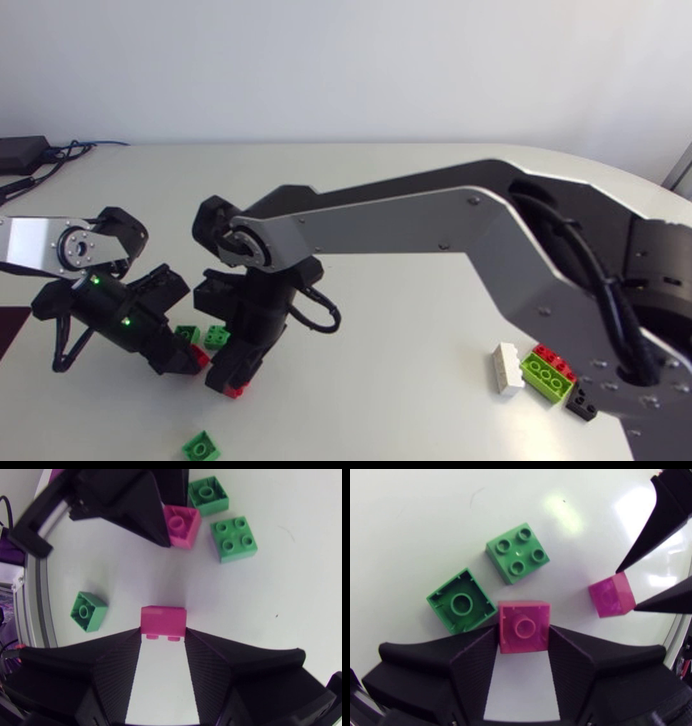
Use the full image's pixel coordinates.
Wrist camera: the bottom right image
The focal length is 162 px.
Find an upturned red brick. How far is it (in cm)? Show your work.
Location: (525, 620)
Opposite edges: (499, 627), (549, 627)
Size in pixels = 549 − 499 = 50 px
True size ≈ 3.0 cm
Depth = focal length × true size ÷ size in pixels = 162 × 3.0 ÷ 50 = 9.7 cm
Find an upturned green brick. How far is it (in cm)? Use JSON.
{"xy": [462, 602], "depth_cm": 9.1}
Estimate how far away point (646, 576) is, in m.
0.164
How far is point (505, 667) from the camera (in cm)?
11.5
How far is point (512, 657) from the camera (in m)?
0.116
